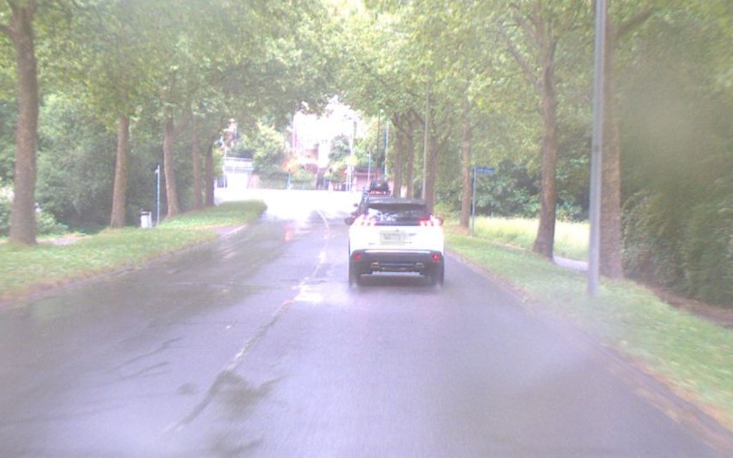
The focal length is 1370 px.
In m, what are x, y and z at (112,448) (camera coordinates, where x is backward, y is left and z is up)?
(-8.13, 1.48, -1.22)

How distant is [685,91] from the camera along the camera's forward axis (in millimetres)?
40025

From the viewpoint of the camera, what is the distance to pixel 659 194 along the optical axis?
147 ft

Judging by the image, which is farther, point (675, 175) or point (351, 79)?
point (351, 79)

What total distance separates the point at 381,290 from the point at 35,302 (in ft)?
18.2

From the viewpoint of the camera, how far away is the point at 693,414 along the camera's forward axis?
31.8 feet

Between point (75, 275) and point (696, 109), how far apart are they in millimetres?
21418

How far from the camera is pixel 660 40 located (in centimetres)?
3858

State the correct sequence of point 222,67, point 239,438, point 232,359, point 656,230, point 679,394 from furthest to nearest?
point 222,67
point 656,230
point 232,359
point 679,394
point 239,438

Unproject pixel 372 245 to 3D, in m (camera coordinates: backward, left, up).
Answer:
(-24.42, -0.11, -0.27)

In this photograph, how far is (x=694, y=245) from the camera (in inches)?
1591

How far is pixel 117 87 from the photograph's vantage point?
40670 millimetres

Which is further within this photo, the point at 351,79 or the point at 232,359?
the point at 351,79

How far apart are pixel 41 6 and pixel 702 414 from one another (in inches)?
1145

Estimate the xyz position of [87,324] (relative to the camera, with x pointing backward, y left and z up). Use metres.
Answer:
(-16.33, 3.27, -1.06)

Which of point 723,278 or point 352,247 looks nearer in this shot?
point 352,247

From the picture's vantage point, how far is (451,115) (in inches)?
3045

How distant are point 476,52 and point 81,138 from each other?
29397 mm

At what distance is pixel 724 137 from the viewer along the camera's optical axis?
122 ft

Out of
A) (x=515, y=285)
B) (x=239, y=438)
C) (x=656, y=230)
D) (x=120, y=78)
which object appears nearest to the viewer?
(x=239, y=438)

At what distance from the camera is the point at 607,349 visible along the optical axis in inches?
560

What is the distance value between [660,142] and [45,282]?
23040 mm

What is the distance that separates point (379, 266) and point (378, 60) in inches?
1809
